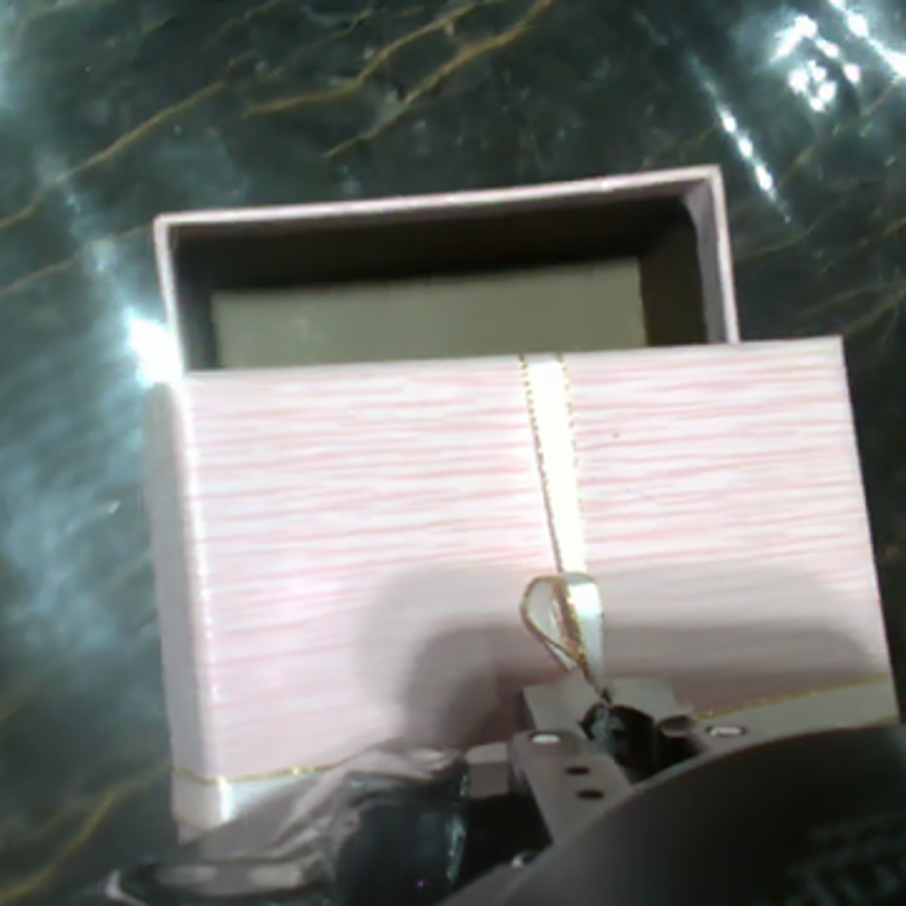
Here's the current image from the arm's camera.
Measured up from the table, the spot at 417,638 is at 17.2 cm.
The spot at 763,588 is 16.4 cm above the table.
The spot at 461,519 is 16.9 cm above the table.
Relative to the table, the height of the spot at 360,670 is 17.5 cm.
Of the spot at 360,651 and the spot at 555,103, the spot at 555,103 is lower.
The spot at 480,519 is 16.9 cm above the table.
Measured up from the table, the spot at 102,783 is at 0.0 cm.
